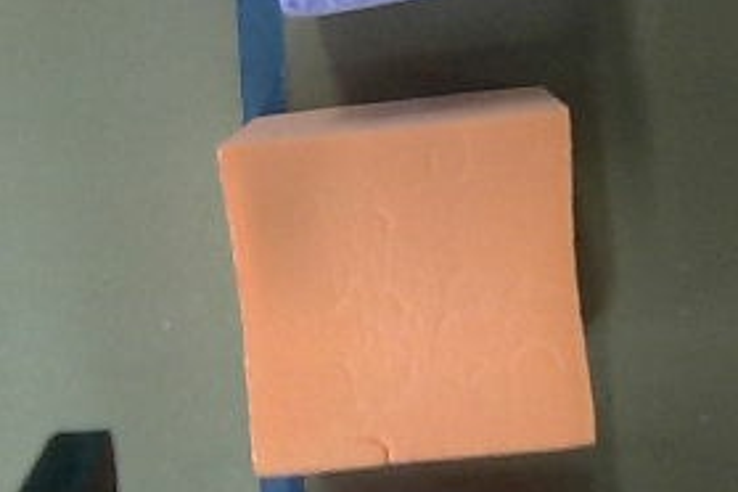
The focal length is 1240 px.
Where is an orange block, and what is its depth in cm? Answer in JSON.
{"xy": [398, 228], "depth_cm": 21.2}
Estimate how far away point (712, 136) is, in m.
0.266
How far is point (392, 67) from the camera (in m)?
0.267
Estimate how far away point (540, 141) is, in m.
0.207
